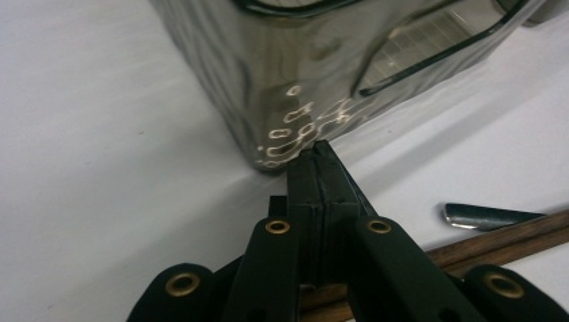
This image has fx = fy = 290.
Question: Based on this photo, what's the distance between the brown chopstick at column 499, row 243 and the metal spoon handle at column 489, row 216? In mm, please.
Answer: 16 mm

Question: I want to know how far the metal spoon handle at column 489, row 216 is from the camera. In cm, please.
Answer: 12.4 cm

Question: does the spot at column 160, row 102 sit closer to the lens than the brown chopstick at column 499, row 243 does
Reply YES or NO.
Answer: NO

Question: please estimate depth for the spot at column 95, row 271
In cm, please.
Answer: 10.4 cm

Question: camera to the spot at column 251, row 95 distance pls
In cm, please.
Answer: 8.0 cm

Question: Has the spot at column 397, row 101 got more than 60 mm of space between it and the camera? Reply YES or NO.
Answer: YES

